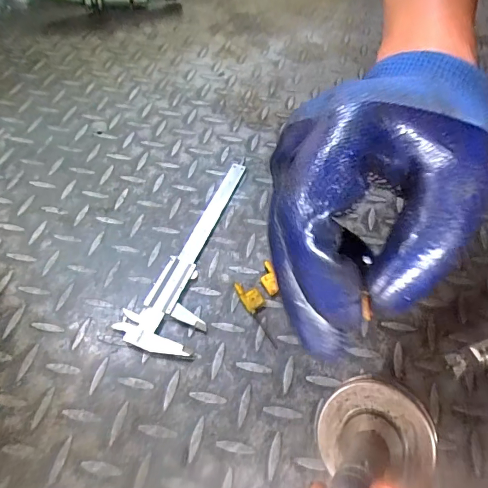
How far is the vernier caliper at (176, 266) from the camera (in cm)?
40.6
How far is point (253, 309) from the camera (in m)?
0.365
